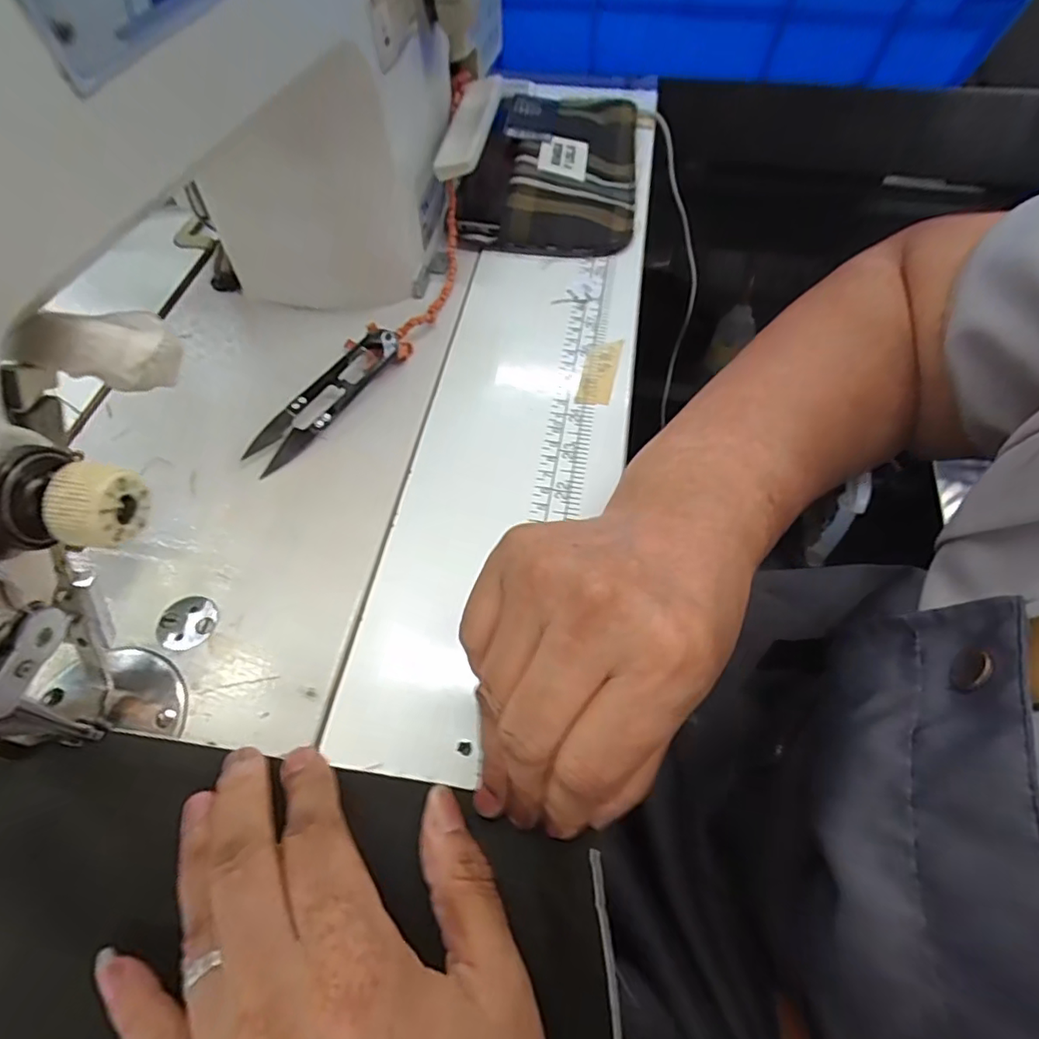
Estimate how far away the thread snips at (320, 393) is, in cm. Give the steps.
Edges: (260, 477), (399, 342)
True size ≈ 10.2 cm
Apparent size = √((399 - 260)² + (477 - 342)²) = 194 px
Focal length ≈ 590 px
Distance from the camera = focal length · true size / apparent size = 590 · 10.2 / 194 = 31.0 cm
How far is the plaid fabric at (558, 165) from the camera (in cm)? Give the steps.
Edges: (457, 188), (636, 188)
True size ≈ 13.3 cm
Apparent size = 636 - 457 = 179 px
Distance from the camera = focal length · true size / apparent size = 590 · 13.3 / 179 = 43.8 cm
